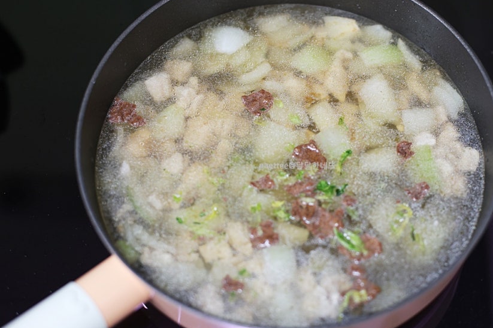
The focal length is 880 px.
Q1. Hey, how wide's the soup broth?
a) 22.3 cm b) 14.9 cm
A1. a

